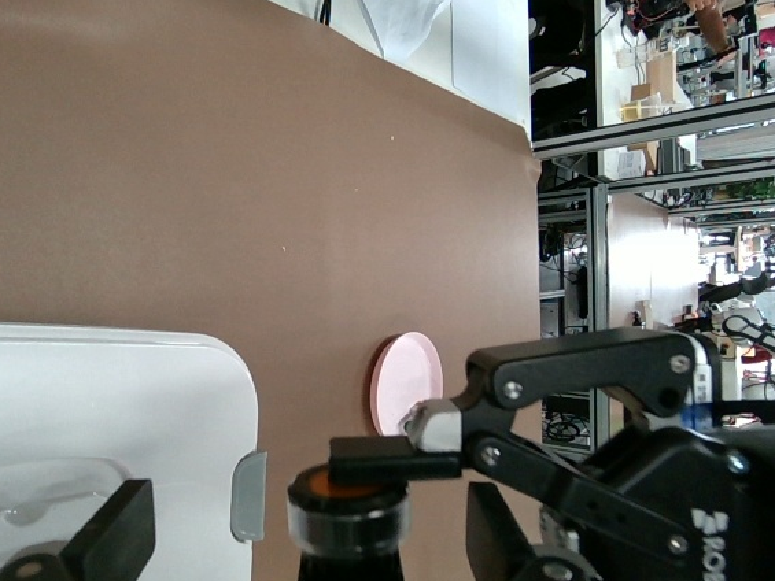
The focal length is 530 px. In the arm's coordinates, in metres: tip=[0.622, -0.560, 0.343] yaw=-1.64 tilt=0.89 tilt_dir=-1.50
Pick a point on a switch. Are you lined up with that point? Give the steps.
Switch: at (346, 507)
Where the gripper would land, going straight down: (50, 434)
Gap right in the picture ≈ 0.015 m
Gap up in the picture ≈ -0.003 m
Picture right, in the arm's axes = (cos(yaw), sin(yaw)) = (cos(-1.64), sin(-1.64)) = (-0.069, -0.998)
Picture up, in the arm's axes = (-sin(yaw), cos(yaw)) = (0.998, -0.069)
Move = gap right × picture right + gap up × picture up = 0.015 × (-0.069, -0.998) + (-0.003) × (0.998, -0.069) = (-0.004, -0.015) m
Target = tip + move = (0.622, -0.560) + (-0.004, -0.015) = (0.618, -0.575) m
Distance to move = √((-0.004)² + (-0.015)²) = 0.016 m
Lined up (within 0.02 m)? 0.016 < 0.02, so yes
